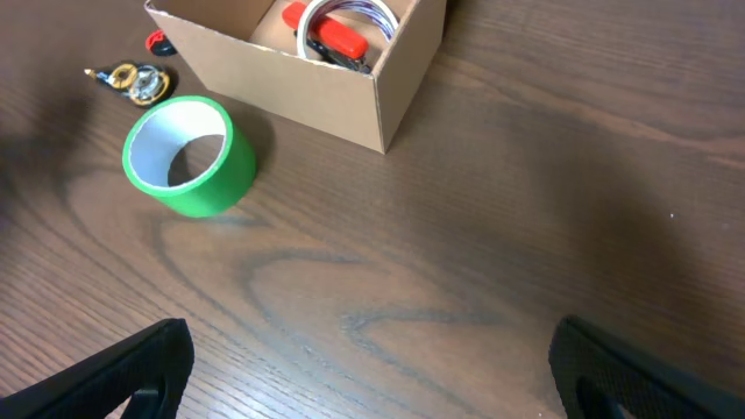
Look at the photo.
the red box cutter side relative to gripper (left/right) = left
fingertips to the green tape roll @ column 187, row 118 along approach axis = 25.2 cm
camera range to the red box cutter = 32.1 cm
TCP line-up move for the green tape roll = left: 15.7 cm and up: 0.8 cm
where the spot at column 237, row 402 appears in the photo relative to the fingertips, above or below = below
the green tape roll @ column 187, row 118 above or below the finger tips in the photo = above
